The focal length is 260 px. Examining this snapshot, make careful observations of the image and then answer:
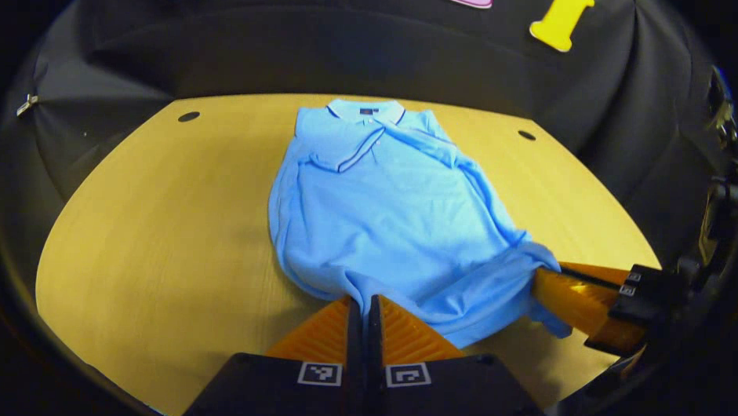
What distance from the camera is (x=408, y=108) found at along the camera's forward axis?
55.0 centimetres

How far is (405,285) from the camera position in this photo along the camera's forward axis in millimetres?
219

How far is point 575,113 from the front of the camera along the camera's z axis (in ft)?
1.976

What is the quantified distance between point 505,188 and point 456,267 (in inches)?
7.87

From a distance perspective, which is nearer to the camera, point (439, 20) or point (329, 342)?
point (329, 342)

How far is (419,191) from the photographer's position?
1.032 ft

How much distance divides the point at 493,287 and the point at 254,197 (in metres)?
0.277

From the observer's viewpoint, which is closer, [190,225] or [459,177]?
[190,225]

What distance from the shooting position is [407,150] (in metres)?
0.384

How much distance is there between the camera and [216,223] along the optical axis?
252mm

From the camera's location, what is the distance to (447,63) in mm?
478

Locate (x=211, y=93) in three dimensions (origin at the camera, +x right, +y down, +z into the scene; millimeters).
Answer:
(-410, -322, 494)

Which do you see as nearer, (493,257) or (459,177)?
(493,257)

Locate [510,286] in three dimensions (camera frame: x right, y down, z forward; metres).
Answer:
(0.109, 0.072, 0.167)

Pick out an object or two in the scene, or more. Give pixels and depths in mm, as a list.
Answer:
- light blue polo shirt (376, 213): 280 mm
- collar (365, 111): 491 mm
- wooden worktop (165, 228): 230 mm

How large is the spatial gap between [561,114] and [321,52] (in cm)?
79.0

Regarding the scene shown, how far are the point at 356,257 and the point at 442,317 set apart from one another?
0.107 metres

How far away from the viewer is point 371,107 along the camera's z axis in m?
0.505
